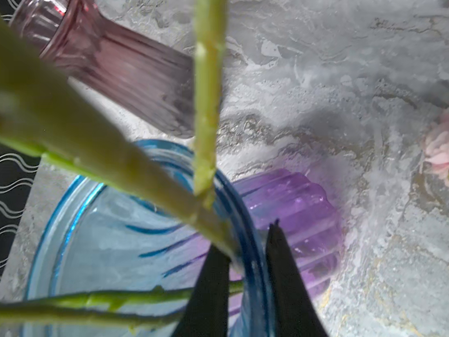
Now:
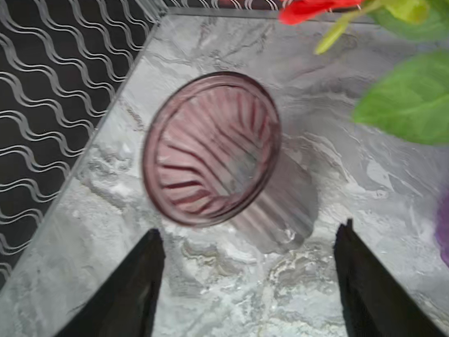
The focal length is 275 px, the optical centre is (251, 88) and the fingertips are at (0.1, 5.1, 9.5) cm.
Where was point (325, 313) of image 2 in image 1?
[235, 168]
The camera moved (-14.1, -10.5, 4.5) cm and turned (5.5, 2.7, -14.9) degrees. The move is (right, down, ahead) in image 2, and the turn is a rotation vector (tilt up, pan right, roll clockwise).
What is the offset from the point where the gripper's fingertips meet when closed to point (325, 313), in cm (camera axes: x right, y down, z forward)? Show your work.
Match in image 1: (235, 168)
Lens distortion: small
With the camera's turn undone = (235, 168) rotated by (-5.5, -2.7, 14.9) degrees = (197, 189)
Parallax in x = 197 - 325 = -128 px
Pixels from centre = 197 - 251 = -54 px
Depth = (focal length * move right - pixels from centre * move ahead) / parallax = (275 * (-14.1) - (-54) * 4.5) / (-128) = (-3877.5 - (-243)) / (-128) = -3634.5 / (-128) = 28.4 cm
Right of the camera: about 7.7 cm
Down from the camera: about 21.7 cm
From the fingertips = (right, down, depth) - fingertips = (7.7, 21.7, 28.4) - (0.1, 5.1, 9.5) = (7.6, 16.6, 18.9) cm
Is that point where the fingertips would close? no
